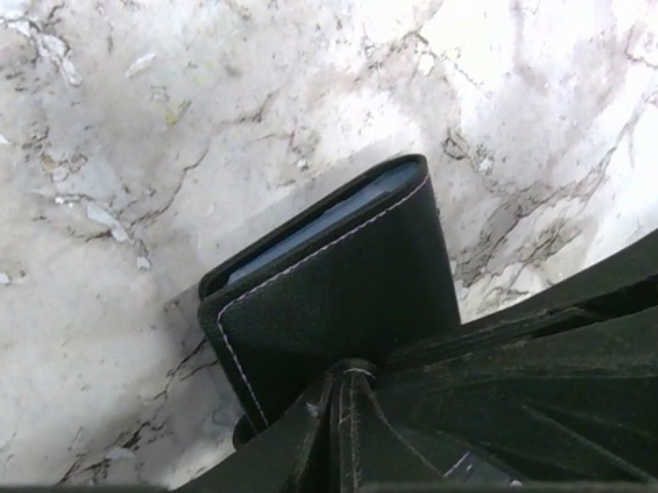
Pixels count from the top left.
Straight-line range from the fingertips to the card holder seen at (335, 292): 2.4 cm.
